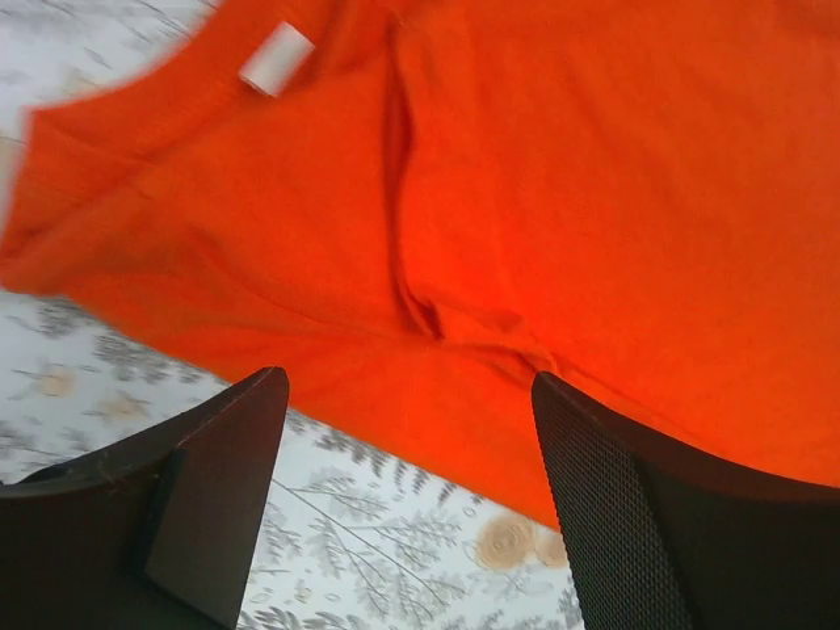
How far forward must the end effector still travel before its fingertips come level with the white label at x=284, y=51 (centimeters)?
13.0
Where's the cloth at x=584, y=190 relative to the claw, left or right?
right
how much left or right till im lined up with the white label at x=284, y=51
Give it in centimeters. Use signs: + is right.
-4.9
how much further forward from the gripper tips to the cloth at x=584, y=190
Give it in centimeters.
14.0
